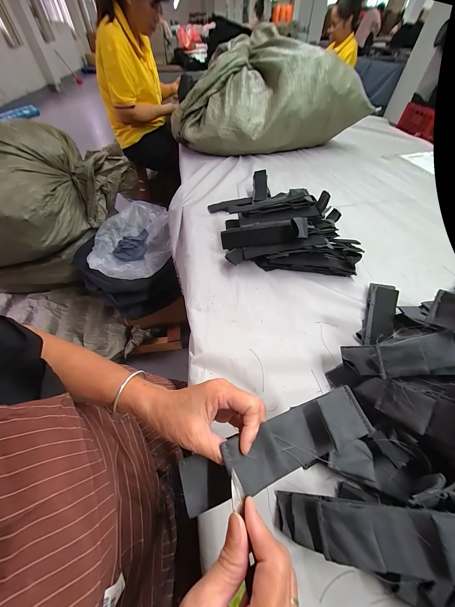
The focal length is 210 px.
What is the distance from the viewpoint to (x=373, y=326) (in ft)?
1.319

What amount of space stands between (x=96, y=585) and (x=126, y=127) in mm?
1531

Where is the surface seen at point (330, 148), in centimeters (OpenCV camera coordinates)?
(46.3, -69.5, 95.8)

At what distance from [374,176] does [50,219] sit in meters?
1.260

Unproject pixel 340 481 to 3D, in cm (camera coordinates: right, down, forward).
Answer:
(14.5, 22.8, 27.3)

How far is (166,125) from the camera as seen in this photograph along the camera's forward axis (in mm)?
1163

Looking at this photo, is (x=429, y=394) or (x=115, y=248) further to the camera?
(x=115, y=248)

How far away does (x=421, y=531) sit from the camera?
20.2cm

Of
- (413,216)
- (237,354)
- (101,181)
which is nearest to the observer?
(237,354)

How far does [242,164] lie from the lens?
87.4 centimetres

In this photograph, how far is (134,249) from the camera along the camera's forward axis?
92.4 centimetres

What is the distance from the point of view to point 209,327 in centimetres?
41.6

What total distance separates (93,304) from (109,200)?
58.7cm

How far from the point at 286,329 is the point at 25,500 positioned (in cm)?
37.9

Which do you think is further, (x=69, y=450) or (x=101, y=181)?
(x=101, y=181)

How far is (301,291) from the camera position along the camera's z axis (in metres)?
0.468

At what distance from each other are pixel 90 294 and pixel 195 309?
3.688 ft

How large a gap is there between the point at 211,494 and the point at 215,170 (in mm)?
949

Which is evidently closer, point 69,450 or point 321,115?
point 69,450

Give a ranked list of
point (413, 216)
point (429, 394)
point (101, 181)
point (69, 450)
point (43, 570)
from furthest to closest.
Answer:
point (101, 181) → point (413, 216) → point (429, 394) → point (69, 450) → point (43, 570)

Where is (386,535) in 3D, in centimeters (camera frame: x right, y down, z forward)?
(15.5, 22.5, 20.7)

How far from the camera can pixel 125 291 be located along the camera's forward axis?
830mm

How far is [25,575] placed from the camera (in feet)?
0.447
